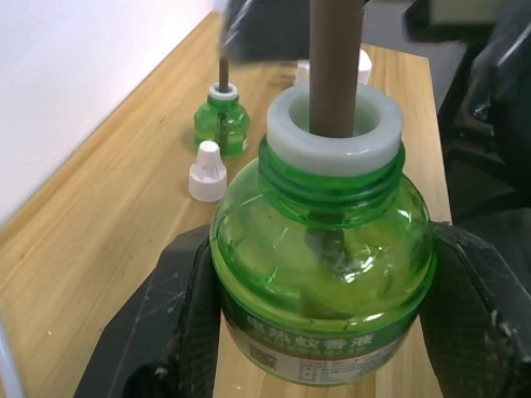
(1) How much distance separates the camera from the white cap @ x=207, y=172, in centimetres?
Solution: Around 29.9 cm.
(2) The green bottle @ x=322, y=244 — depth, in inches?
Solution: Roughly 2.7 in from the viewpoint.
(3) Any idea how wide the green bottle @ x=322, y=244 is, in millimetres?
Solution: Approximately 40 mm.
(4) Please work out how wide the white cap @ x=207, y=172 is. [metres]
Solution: About 0.025 m.
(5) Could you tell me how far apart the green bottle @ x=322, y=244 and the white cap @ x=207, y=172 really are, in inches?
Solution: I'd say 9.4 in.
